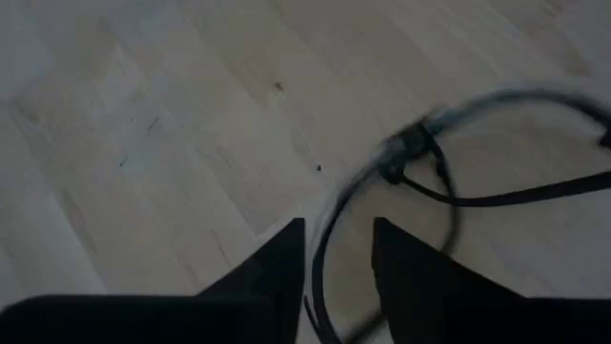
what is distance of the spot at (x=91, y=32) to the camera
In centimeters, please.
Answer: ~20.2 cm
nearer the camera? the spot at (x=425, y=219) or the spot at (x=263, y=56)
Answer: the spot at (x=425, y=219)
Would you say the spot at (x=332, y=123) lies more than 40 cm from where the camera is? (yes/no)
Answer: no
What's the camera's distance to the spot at (x=242, y=135), in centimeters?
Answer: ~17.1 cm
